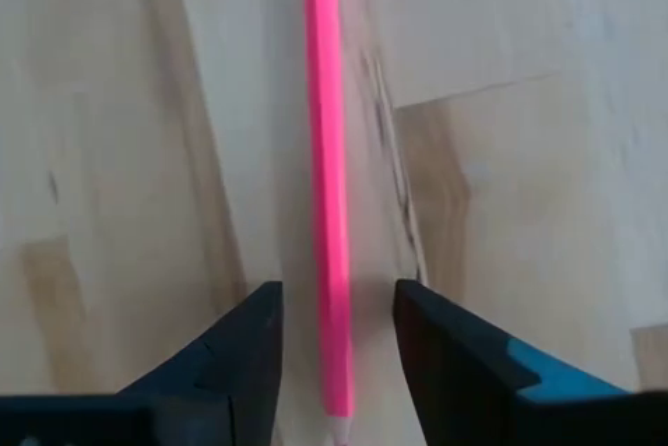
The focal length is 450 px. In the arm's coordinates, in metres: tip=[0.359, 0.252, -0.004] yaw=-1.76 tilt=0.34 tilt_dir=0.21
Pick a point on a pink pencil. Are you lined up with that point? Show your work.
Pink pencil: pixel (326, 136)
Going straight down, the gripper lands at: (347, 299)
Gap right in the picture ~ -0.005 m
Gap up in the picture ~ 0.039 m
Picture right, in the arm's axes = (cos(yaw), sin(yaw)) = (cos(-1.76), sin(-1.76)) = (-0.188, -0.982)
Picture up, in the arm's axes = (-sin(yaw), cos(yaw)) = (0.982, -0.188)
Move = gap right * picture right + gap up * picture up = -0.005 * (-0.188, -0.982) + 0.039 * (0.982, -0.188) = (0.039, -0.002) m
New position = tip + move = (0.359, 0.252) + (0.039, -0.002) = (0.398, 0.250) m
Length of the move = sqrt(0.039**2 + (-0.002)**2) = 0.039 m
Lined up (within 0.02 m)? 0.039 >= 0.02, so no
